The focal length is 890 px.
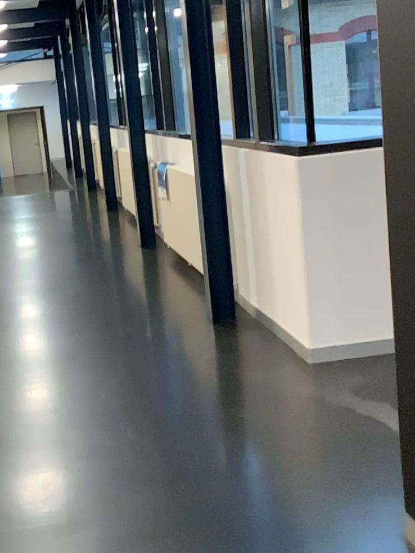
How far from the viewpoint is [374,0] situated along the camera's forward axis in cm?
249

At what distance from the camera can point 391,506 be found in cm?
311

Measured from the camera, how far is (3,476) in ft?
11.6

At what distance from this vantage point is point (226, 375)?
462 centimetres

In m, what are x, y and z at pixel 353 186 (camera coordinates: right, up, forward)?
(0.72, 0.45, 4.47)

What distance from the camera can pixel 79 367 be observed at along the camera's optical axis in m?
4.91

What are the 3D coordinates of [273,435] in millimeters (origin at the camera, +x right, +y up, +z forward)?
(270, -658, 3791)

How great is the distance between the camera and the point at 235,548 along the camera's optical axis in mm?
2878

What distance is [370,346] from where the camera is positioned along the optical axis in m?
4.62

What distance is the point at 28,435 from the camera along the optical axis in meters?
3.98

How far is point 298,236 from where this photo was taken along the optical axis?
4.65m

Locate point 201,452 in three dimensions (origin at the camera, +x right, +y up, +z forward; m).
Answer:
(-0.03, -0.71, 3.67)
